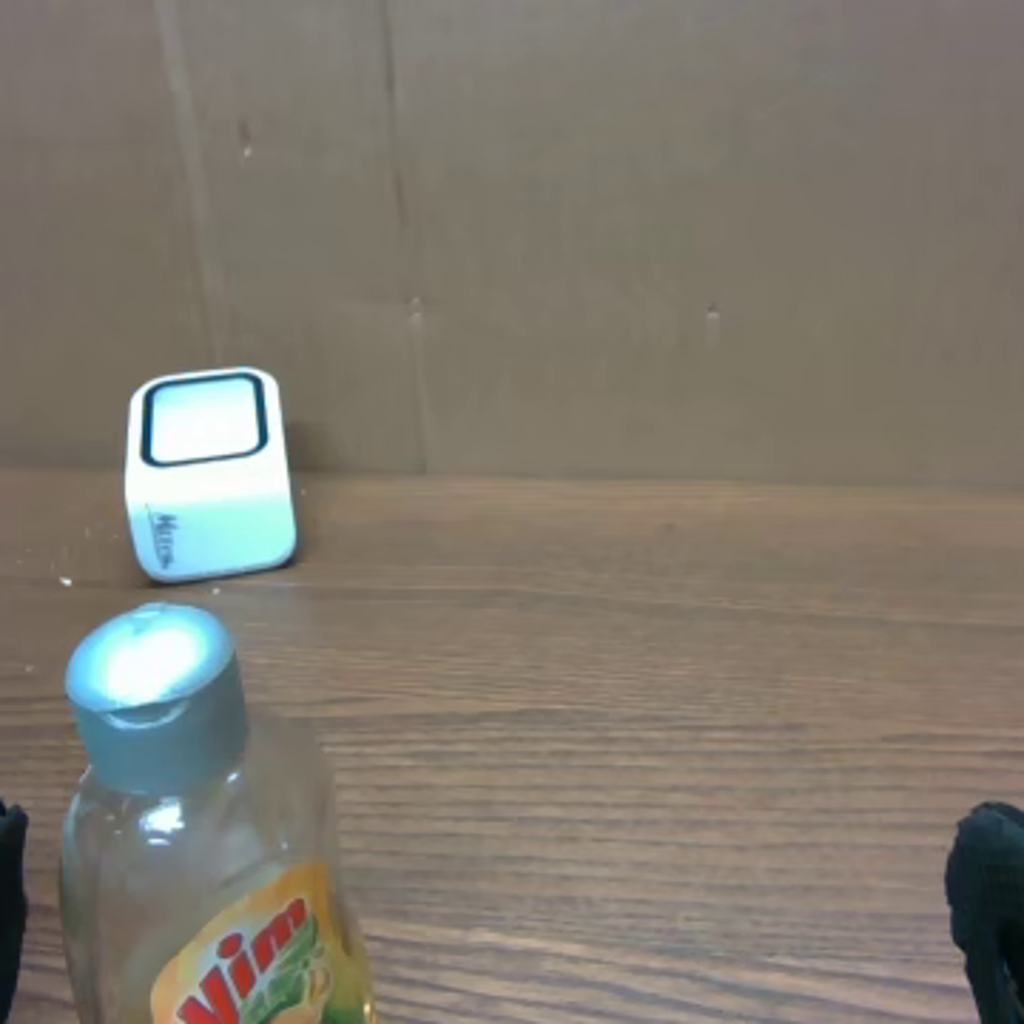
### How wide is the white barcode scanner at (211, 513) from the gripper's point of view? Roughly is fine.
About 0.09 meters

